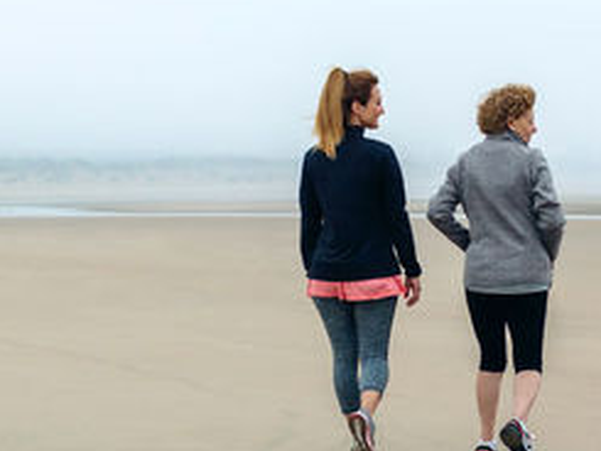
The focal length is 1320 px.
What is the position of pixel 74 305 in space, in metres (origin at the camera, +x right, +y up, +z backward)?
(-1.94, -0.68, -11.18)

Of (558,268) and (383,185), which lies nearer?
(383,185)

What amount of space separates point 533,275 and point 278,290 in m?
8.22

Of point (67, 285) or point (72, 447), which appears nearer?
point (72, 447)

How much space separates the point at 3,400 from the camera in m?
6.35

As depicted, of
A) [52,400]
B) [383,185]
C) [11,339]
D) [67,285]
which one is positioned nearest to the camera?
[383,185]

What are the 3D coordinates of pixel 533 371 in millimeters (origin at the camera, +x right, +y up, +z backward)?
(831, -529, -4862)

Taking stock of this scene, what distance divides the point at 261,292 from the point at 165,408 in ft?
20.9

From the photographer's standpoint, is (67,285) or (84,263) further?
(84,263)

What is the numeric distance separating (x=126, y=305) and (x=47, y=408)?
16.8 feet

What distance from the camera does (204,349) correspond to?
8.52 metres

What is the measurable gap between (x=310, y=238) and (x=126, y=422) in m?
1.37

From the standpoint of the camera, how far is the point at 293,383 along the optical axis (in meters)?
7.19

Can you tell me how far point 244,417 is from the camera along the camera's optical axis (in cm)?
606

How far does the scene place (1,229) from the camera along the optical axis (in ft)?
84.4

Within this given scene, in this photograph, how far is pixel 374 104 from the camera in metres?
4.79

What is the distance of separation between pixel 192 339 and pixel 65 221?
71.2ft

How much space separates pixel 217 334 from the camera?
30.6 ft

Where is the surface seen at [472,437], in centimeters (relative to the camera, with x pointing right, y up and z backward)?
(72, -91, -571)

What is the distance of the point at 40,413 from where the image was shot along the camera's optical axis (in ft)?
19.7

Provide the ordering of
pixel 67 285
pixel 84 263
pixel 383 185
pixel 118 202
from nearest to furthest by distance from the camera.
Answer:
pixel 383 185 → pixel 67 285 → pixel 84 263 → pixel 118 202

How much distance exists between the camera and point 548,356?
842 cm

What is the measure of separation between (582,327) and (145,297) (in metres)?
3.93
